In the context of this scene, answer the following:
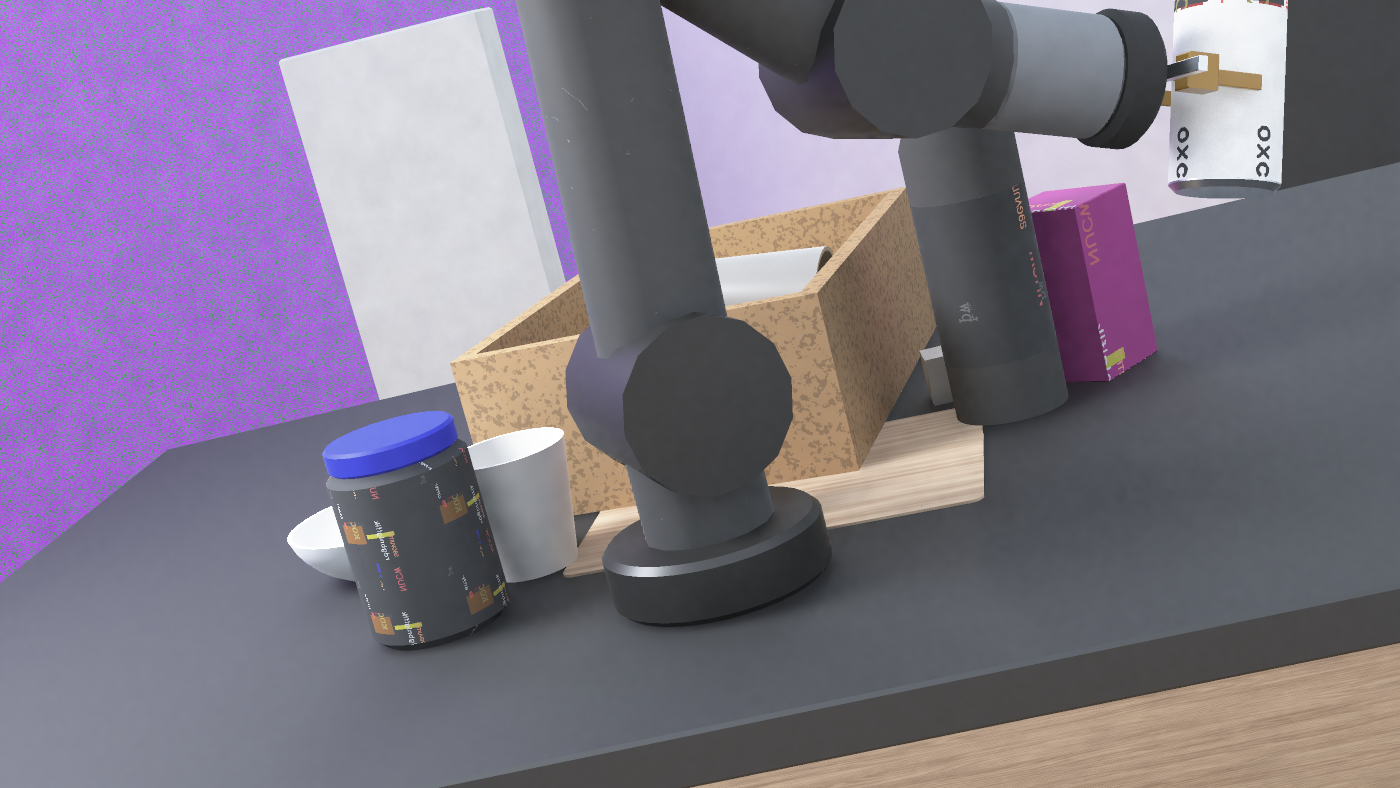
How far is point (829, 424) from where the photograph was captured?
1.14m

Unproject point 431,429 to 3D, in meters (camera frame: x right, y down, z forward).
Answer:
(-0.153, 0.020, 1.002)

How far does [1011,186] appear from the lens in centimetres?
113.2

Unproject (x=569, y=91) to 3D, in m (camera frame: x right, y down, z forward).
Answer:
(-0.067, -0.155, 0.902)

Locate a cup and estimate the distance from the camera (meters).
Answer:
(527,501), 1.070 meters

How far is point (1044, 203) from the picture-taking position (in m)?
1.21

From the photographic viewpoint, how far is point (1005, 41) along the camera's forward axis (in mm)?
980

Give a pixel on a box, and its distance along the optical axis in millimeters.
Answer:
(1093, 280), 1187 millimeters

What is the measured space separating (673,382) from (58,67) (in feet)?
9.19

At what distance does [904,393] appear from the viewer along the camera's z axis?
130.3 cm

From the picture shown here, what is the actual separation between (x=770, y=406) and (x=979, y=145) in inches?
11.13

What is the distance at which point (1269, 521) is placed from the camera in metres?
0.89

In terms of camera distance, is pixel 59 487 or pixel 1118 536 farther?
pixel 59 487

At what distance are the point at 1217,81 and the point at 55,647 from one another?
0.84 metres

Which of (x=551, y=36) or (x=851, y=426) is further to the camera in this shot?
(x=851, y=426)

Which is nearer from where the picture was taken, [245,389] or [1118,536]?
[1118,536]

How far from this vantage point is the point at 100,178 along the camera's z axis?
3420 millimetres

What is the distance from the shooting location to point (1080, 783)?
7.640ft

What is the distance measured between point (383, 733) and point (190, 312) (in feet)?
9.22
